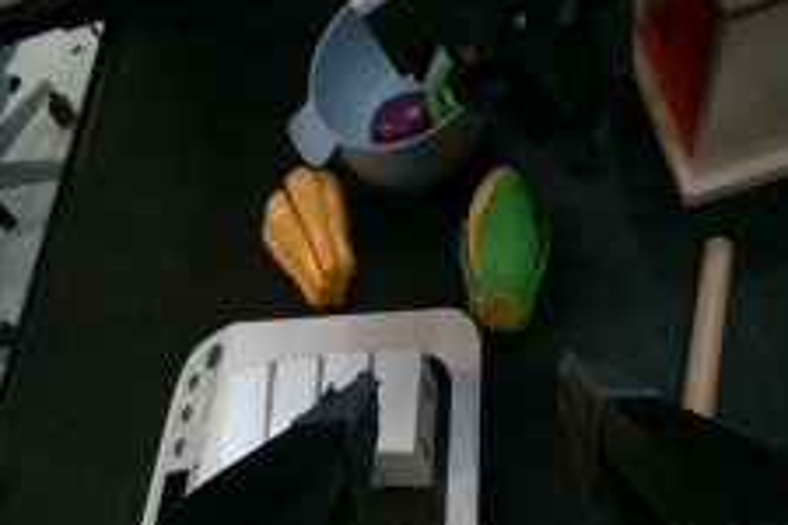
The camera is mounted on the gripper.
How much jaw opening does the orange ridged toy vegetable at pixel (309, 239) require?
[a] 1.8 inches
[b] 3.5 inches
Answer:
[a] 1.8 inches
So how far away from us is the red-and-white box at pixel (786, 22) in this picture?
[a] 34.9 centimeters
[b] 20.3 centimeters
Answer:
[b] 20.3 centimeters
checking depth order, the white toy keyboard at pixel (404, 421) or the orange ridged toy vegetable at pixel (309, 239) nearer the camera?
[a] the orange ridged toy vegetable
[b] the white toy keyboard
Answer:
[b] the white toy keyboard
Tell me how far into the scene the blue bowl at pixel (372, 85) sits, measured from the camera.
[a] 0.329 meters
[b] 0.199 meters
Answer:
[a] 0.329 meters
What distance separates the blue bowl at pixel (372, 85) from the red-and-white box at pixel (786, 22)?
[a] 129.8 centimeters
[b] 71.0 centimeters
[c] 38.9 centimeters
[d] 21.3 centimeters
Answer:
[d] 21.3 centimeters
